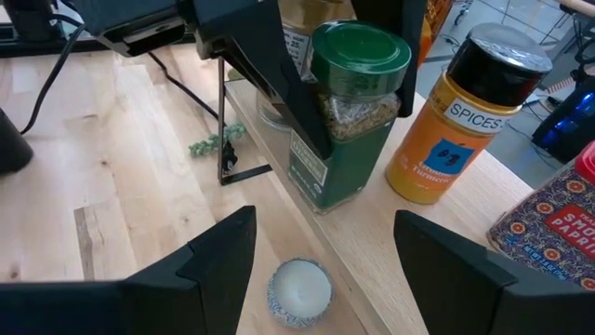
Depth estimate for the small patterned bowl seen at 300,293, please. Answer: I'd estimate 27.7 cm.
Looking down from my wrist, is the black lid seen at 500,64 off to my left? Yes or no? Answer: no
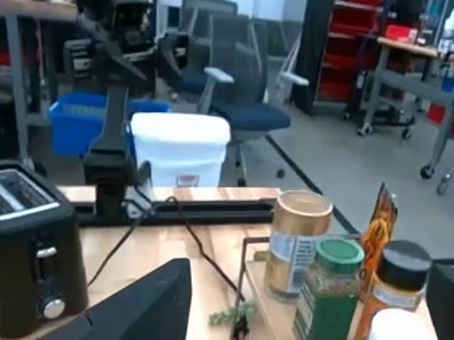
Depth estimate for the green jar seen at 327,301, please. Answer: I'd estimate 37.7 cm.
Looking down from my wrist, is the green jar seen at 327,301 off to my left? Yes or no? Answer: no
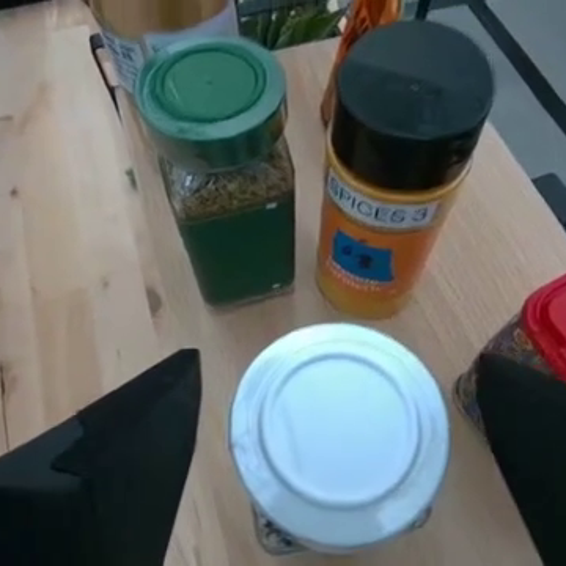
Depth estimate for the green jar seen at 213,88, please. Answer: I'd estimate 14.5 cm.
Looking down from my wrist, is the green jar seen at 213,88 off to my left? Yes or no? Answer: yes
